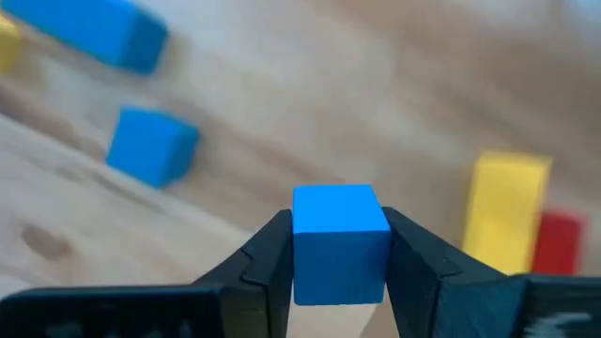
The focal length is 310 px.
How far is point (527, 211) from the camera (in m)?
0.163
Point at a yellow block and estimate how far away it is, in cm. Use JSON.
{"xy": [510, 178], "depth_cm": 16.2}
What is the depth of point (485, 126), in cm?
17.0
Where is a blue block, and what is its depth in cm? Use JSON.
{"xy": [341, 228], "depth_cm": 9.0}
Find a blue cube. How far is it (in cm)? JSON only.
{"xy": [153, 146], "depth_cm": 15.3}
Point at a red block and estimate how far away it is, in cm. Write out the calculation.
Position in the image: (556, 261)
Edges: (537, 240), (580, 248)
Apparent size = sqrt((580 - 537)^2 + (248 - 240)^2) = 44 px
True size ≈ 2.5 cm
Distance from the camera = focal length * true size / apparent size = 310 * 2.5 / 44 = 17.6 cm
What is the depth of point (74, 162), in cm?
18.6
